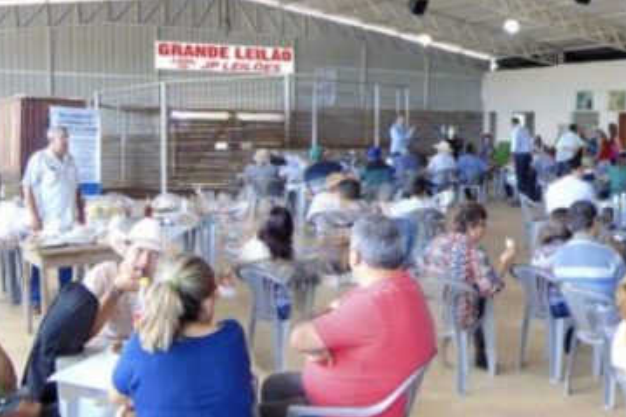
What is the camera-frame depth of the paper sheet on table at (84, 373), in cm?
245.9
